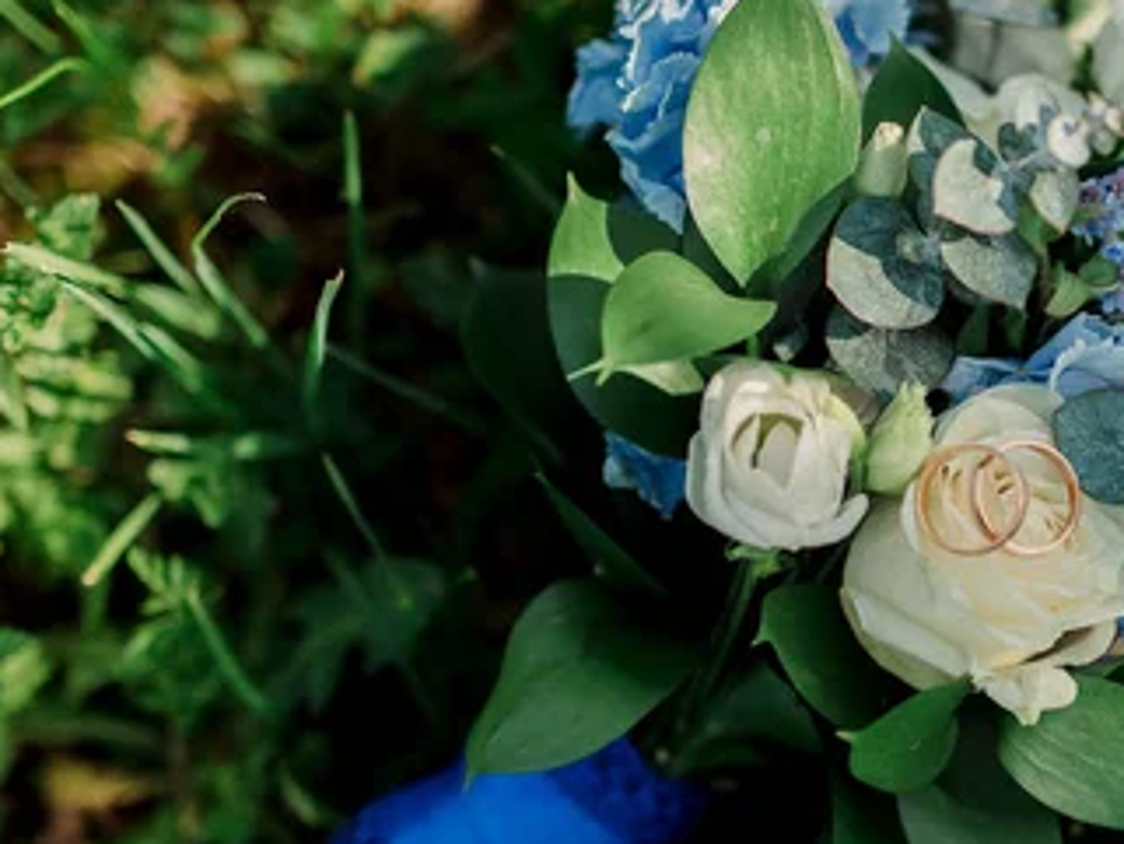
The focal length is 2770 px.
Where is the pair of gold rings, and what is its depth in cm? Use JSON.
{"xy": [996, 495], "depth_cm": 47.9}
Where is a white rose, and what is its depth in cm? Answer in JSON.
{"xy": [1003, 586], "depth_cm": 48.2}
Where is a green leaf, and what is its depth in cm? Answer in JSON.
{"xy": [768, 124], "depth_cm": 50.9}
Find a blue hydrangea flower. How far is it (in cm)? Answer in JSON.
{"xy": [677, 40], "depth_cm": 52.8}
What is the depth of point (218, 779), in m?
0.646
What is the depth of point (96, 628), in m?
0.659
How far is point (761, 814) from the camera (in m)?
0.610
